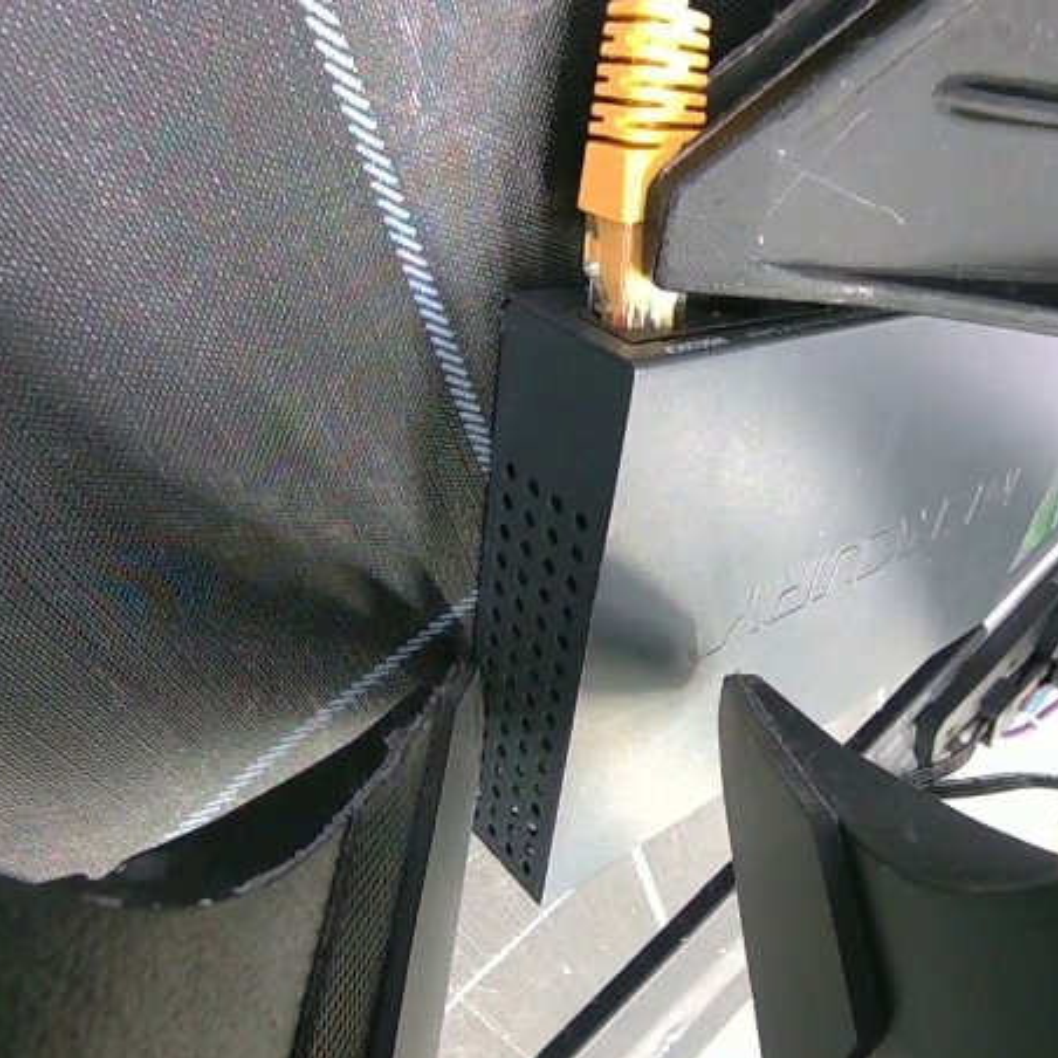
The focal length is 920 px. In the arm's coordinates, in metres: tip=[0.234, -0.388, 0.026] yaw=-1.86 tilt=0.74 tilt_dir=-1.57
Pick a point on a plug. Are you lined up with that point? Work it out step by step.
Plug: pixel (621, 246)
Where the gripper would land if lowered straight down: (594, 679)
Offset right in the picture ≈ 0.004 m
Offset up in the picture ≈ 0.069 m
Picture right, in the arm's axes = (cos(yaw), sin(yaw)) = (cos(-1.86), sin(-1.86)) = (-0.285, -0.958)
Picture up, in the arm's axes = (-sin(yaw), cos(yaw)) = (0.958, -0.285)
Move = offset right * picture right + offset up * picture up = 0.004 * (-0.285, -0.958) + 0.069 * (0.958, -0.285) = (0.065, -0.023) m
New position = tip + move = (0.234, -0.388) + (0.065, -0.023) = (0.299, -0.411) m
Distance to move = sqrt(0.065^2 + (-0.023)^2) = 0.069 m
Lined up (within 0.02 m)? 0.069 >= 0.02, so no
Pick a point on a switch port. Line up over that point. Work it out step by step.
Switch port: pixel (644, 331)
Where the gripper would land if lowered straight down: (594, 679)
Offset right in the picture ≈ 0.005 m
Offset up in the picture ≈ 0.059 m
Picture right, in the arm's axes = (cos(yaw), sin(yaw)) = (cos(-1.86), sin(-1.86)) = (-0.285, -0.958)
Picture up, in the arm's axes = (-sin(yaw), cos(yaw)) = (0.958, -0.285)
Move = offset right * picture right + offset up * picture up = 0.005 * (-0.285, -0.958) + 0.059 * (0.958, -0.285) = (0.055, -0.022) m
New position = tip + move = (0.234, -0.388) + (0.055, -0.022) = (0.289, -0.410) m
Distance to move = sqrt(0.055^2 + (-0.022)^2) = 0.059 m
Lined up to begin with (within 0.02 m)? 0.059 >= 0.02, so no
